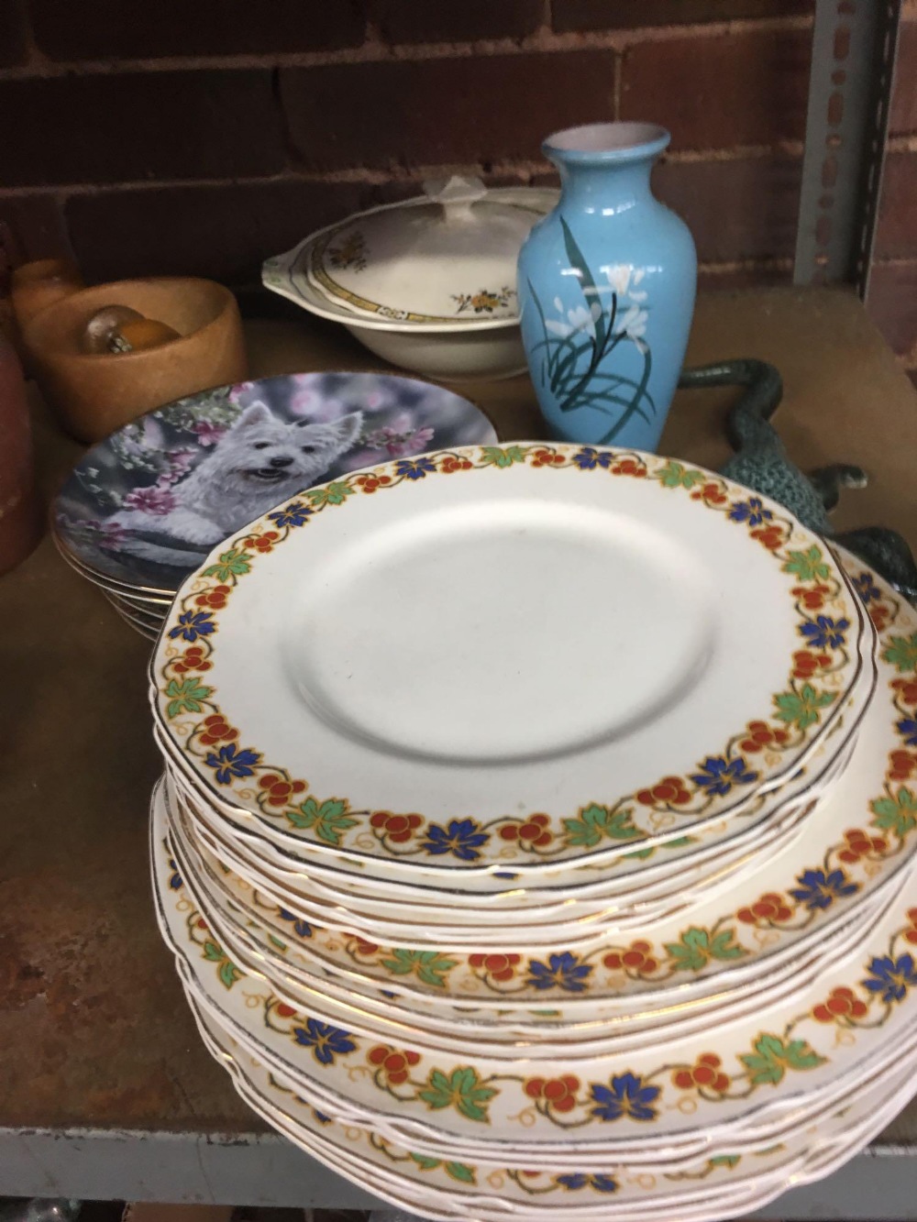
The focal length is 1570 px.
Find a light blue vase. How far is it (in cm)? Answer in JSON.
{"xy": [607, 290], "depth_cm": 74.8}
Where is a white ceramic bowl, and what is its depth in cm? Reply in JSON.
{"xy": [409, 338], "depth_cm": 86.8}
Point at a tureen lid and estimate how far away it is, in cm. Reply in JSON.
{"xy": [429, 253], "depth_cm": 88.0}
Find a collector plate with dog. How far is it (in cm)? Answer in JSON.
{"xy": [238, 465], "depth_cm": 81.1}
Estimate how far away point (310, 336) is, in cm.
98.3
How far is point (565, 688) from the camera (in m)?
0.606
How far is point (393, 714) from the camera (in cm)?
60.2
